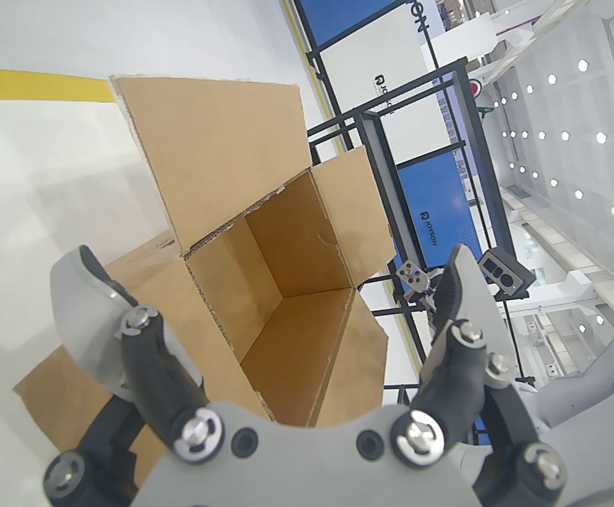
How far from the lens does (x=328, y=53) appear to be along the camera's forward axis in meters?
2.895

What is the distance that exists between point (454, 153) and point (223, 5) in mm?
2242

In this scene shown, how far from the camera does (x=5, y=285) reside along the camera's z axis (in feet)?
0.792

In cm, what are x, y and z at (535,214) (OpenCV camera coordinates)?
(436.6, -74.4, 542.7)

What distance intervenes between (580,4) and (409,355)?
498.1 cm

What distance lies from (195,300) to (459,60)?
38.07 inches

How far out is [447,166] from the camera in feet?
8.998

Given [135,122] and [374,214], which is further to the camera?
[374,214]

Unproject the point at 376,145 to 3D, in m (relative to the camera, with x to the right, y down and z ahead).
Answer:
(0.260, -0.404, 1.074)

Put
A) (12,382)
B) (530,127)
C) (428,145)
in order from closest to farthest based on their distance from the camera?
1. (12,382)
2. (428,145)
3. (530,127)

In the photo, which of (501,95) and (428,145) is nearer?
(428,145)

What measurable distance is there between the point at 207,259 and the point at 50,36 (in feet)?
3.677

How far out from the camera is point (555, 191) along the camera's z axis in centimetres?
508.4

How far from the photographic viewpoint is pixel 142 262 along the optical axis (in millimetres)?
243

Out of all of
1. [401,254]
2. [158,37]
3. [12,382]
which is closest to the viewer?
[12,382]

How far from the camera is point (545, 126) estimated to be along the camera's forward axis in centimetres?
476.8

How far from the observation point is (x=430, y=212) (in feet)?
9.794

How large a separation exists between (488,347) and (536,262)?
21.667 feet

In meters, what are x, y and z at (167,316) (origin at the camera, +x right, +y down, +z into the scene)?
(-0.094, 0.043, 0.201)

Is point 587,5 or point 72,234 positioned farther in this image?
point 587,5

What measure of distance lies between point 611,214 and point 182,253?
6.159 metres

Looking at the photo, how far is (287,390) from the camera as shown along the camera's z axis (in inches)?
14.42

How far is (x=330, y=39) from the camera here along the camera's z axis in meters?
2.830
